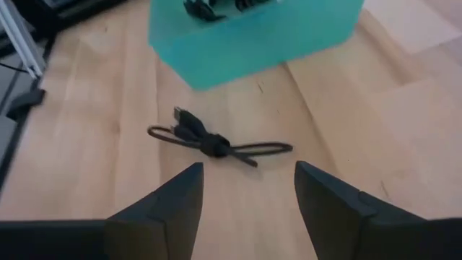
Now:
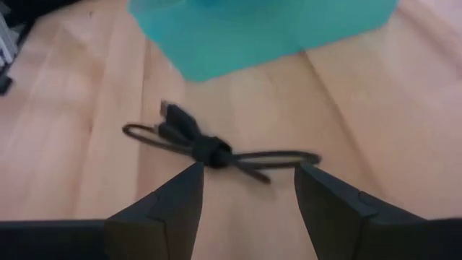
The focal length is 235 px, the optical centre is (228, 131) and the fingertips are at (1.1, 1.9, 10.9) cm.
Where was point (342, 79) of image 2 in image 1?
[313, 85]
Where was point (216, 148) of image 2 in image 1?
[218, 143]
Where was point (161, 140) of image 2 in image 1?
[176, 138]
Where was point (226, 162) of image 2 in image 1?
[226, 153]
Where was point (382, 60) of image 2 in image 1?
[345, 68]
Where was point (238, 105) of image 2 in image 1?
[233, 108]
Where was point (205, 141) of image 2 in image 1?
[210, 138]
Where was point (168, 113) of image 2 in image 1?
[181, 117]
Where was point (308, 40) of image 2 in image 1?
[288, 53]
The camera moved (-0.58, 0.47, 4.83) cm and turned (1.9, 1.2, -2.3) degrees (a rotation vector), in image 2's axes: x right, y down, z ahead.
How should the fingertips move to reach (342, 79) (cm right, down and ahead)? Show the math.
Same point in image 1: (313, 85)
Lens distortion: small
Without the rotation = (313, 85) rotated by (-1.9, -1.2, 2.3) degrees = (309, 97)
Disparity in x = 309 − 342 = -33 px
Pixels from centre = 309 − 228 = 81 px
Depth = (focal length × move right − pixels from centre × move ahead) ÷ disparity = (235 × (-0.58) − 81 × 4.83) ÷ (-33) = (-136.3 − 391.23) ÷ (-33) = -527.53 ÷ (-33) = 16.0 cm
Right of the camera = (x − centre x) × depth ÷ focal length = (342 − 228) × 16.0 ÷ 235 = 7.8 cm
Down from the camera = (y − centre y) × depth ÷ focal length = (79 − 131) × 16.0 ÷ 235 = -3.5 cm
Offset = (right, down, depth) − fingertips = (7.8, -3.5, 16.0) − (1.1, 1.9, 10.9) = (6.7, -5.4, 5.1) cm
If I closed now, would that point be between the fingertips? no
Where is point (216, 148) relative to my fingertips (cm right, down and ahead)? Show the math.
Same point in image 1: (218, 143)
Lens distortion: small
Without the rotation = (218, 143) rotated by (-1.9, -1.2, 2.3) degrees = (212, 150)
Disparity in x = 212 − 216 = -4 px, too small to triangulate
Estimated depth ≈ 14.1 cm
Right of the camera = (x − centre x) × depth ÷ focal length = (216 − 228) × 14.1 ÷ 235 = -0.7 cm
Down from the camera = (y − centre y) × depth ÷ focal length = (148 − 131) × 14.1 ÷ 235 = 1.0 cm
Offset = (right, down, depth) − fingertips = (-0.7, 1.0, 14.1) − (1.1, 1.9, 10.9) = (-1.8, -0.9, 3.2) cm
If I closed now, would that point be between the fingertips? no
